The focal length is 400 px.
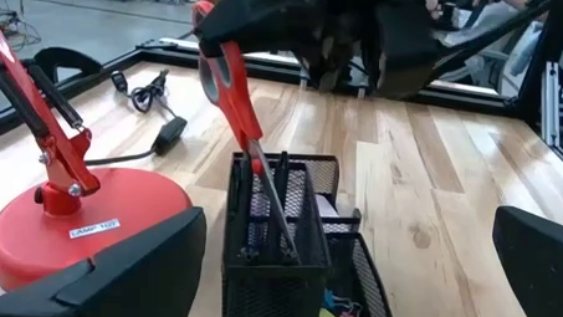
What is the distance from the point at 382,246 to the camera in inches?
14.74

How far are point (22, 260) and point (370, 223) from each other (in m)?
0.291

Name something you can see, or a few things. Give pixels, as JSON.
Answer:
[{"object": "scissors", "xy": [247, 148]}, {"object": "organizer", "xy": [293, 279]}]

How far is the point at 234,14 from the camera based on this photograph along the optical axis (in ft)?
0.799

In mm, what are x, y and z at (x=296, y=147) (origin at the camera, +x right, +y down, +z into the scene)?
(21, -15, 542)

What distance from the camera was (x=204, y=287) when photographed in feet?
1.043

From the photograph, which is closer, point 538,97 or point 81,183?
point 81,183

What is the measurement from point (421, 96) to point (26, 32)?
11.770 feet

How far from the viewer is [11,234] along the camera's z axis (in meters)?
0.318

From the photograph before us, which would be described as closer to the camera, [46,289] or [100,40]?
[46,289]

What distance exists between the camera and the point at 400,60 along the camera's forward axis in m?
0.235

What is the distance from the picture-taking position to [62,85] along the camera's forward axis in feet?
2.014

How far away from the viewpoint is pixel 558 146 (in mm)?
615

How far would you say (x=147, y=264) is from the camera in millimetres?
78

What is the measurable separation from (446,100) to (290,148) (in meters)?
0.370

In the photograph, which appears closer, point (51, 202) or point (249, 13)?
point (249, 13)

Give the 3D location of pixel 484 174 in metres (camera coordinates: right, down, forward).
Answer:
(0.273, 0.022, 0.517)

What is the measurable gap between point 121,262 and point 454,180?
487mm
